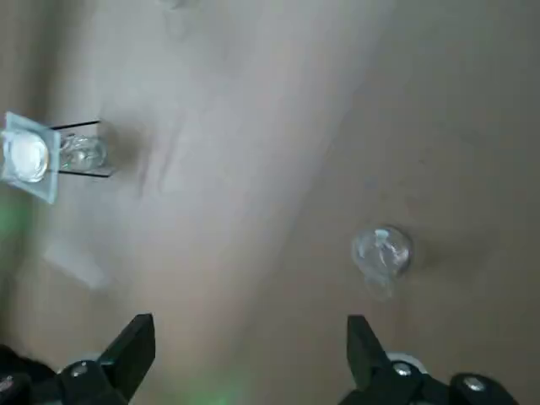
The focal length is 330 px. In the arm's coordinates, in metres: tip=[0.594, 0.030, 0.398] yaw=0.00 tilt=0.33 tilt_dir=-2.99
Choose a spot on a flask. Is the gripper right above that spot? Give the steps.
Flask: pixel (380, 251)
Spot straight below the gripper: (346, 199)
Offset right in the picture ≈ 0.055 m
Offset up in the picture ≈ -0.081 m
Picture right, in the arm's axes = (cos(yaw), sin(yaw)) = (cos(0.00), sin(0.00)) = (1.000, 0.000)
Picture up, in the arm's axes = (-sin(yaw), cos(yaw)) = (0.000, 1.000)
Move = offset right × picture right + offset up × picture up = 0.055 × (1.000, 0.000) + (-0.081) × (0.000, 1.000) = (0.055, -0.081) m
Goal = tip + move = (0.594, 0.030) + (0.055, -0.081) = (0.649, -0.051) m
Length of the move = √(0.055² + (-0.081)²) = 0.098 m
Lined up (within 0.02 m)? 0.098 ≥ 0.02, so no
